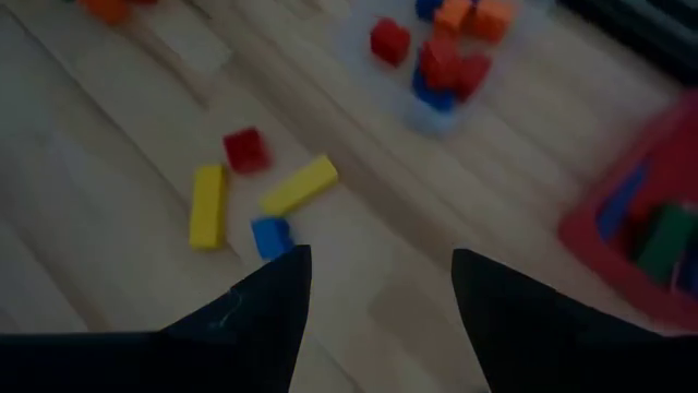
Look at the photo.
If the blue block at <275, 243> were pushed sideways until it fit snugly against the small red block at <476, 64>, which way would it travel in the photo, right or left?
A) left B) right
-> B
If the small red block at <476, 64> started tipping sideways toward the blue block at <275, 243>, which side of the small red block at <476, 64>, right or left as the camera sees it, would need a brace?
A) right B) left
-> B
